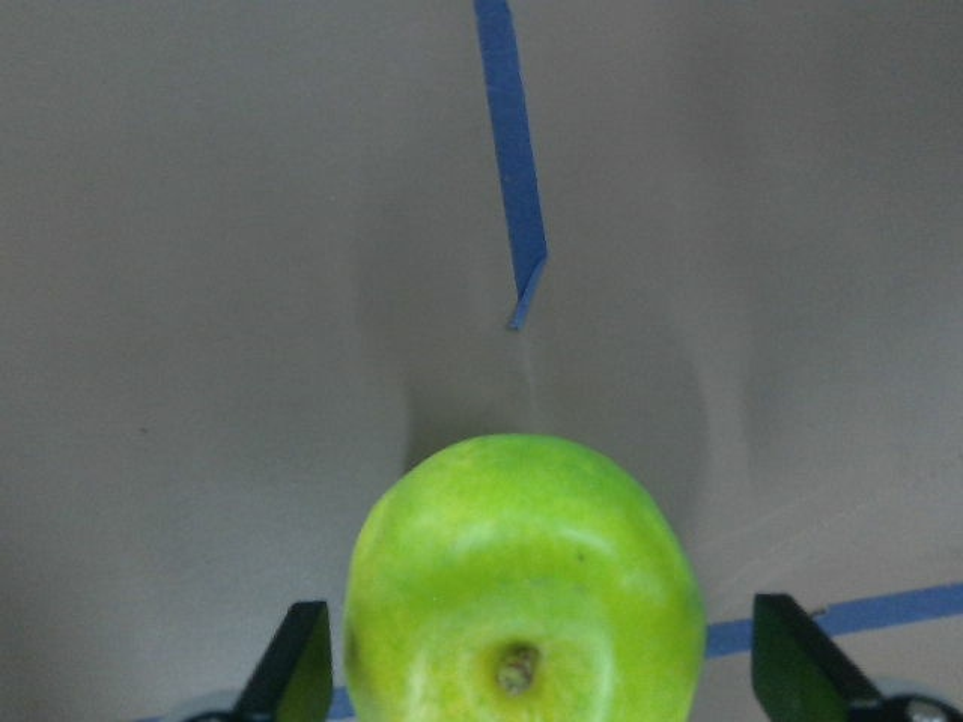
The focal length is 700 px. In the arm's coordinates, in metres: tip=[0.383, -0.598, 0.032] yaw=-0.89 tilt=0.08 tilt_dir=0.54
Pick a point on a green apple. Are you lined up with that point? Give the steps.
Green apple: at (528, 587)
Where the gripper would land: (535, 612)
Error right in the picture ≈ -0.003 m
Error up in the picture ≈ 0.014 m
Picture right, in the arm's axes = (cos(yaw), sin(yaw)) = (cos(-0.89), sin(-0.89)) = (0.629, -0.777)
Picture up, in the arm's axes = (-sin(yaw), cos(yaw)) = (0.777, 0.629)
Move = error right × picture right + error up × picture up = -0.003 × (0.629, -0.777) + 0.014 × (0.777, 0.629) = (0.009, 0.011) m
Goal = tip + move = (0.383, -0.598) + (0.009, 0.011) = (0.392, -0.587) m
Length of the move = √(0.009² + 0.011²) = 0.014 m
Lined up (within 0.02 m)? 0.014 < 0.02, so yes
